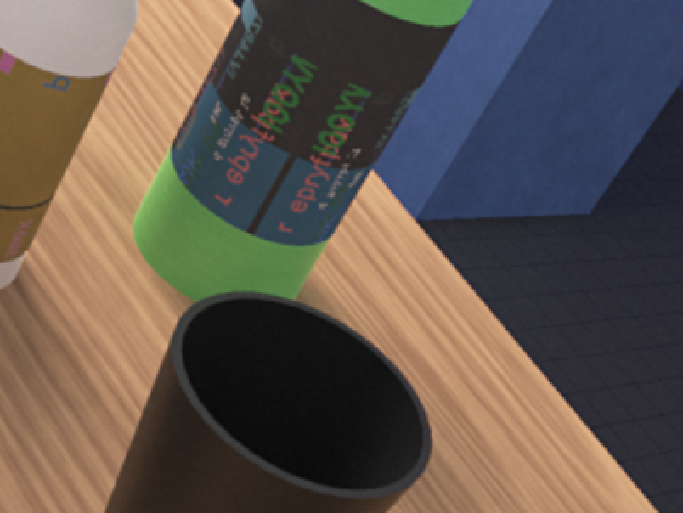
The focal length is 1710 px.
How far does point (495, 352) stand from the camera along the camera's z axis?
0.775 m

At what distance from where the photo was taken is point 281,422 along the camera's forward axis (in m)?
0.543

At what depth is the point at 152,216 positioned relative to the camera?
0.701 meters

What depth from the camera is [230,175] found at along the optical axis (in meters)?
0.668

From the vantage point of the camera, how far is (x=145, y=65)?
827mm

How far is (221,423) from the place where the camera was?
54.3cm

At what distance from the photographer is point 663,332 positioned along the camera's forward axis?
7.649 feet

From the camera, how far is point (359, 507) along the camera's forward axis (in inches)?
18.55

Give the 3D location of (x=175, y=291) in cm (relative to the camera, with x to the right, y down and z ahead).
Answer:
(-6.7, 1.4, 69.7)

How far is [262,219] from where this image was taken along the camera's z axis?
675 millimetres
